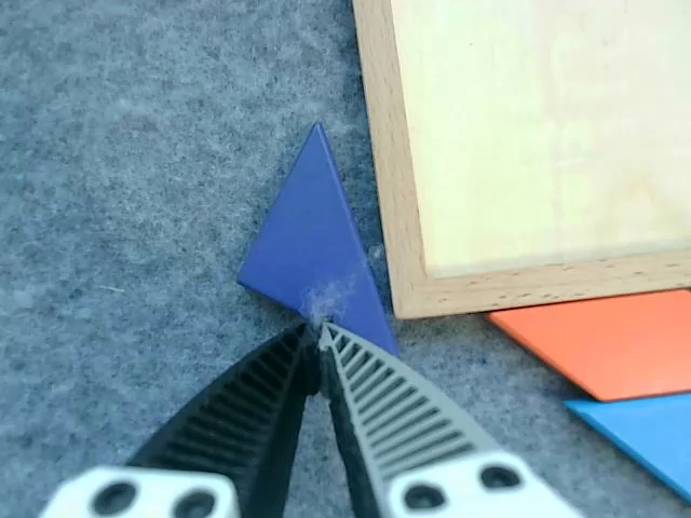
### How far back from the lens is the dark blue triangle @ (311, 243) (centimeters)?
12.2 centimeters

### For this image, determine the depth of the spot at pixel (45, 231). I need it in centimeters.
13.5 centimeters

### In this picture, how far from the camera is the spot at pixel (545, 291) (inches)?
4.7 inches

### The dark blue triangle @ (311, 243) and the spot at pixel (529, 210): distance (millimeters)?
56 millimeters

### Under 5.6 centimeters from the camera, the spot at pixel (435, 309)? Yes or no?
no

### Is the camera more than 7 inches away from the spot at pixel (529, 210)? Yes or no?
no

